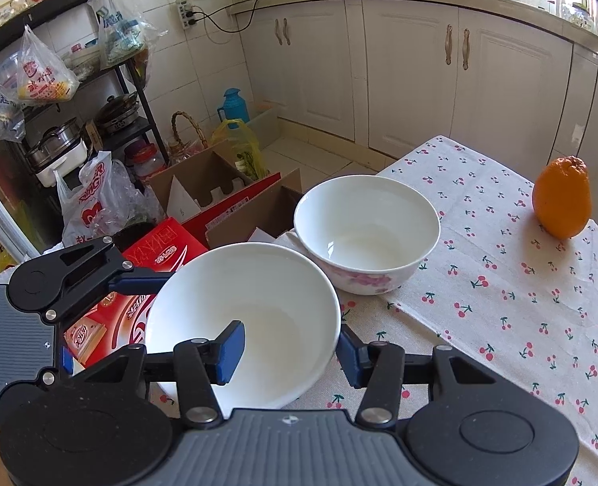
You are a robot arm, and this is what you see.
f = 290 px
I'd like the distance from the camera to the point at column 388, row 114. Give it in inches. 43.0 inches.
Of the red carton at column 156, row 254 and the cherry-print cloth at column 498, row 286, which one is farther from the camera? The red carton.
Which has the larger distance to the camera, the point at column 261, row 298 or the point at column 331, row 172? The point at column 331, row 172.
